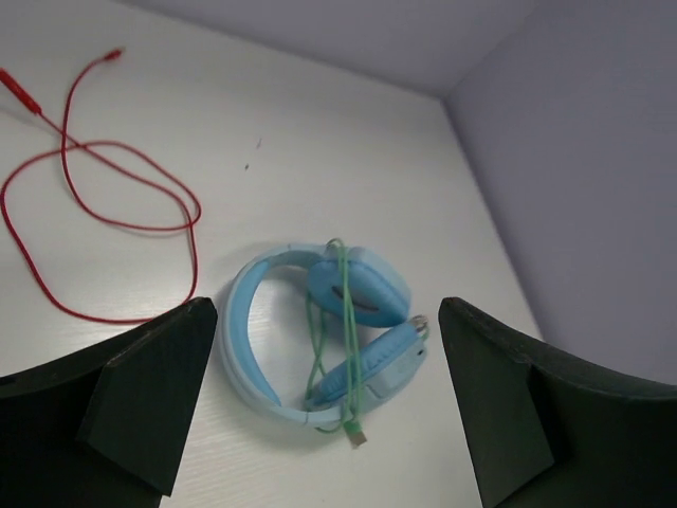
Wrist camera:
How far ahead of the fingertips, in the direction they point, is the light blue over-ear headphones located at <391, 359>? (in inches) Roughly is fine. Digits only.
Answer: 3
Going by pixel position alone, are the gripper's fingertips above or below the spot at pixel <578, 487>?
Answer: above
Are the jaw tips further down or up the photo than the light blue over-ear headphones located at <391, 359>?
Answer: up
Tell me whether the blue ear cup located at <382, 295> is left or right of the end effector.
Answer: right
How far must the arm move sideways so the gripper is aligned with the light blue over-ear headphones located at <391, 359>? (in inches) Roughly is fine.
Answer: 2 to the right
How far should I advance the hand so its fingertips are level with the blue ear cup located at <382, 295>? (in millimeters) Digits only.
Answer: 155
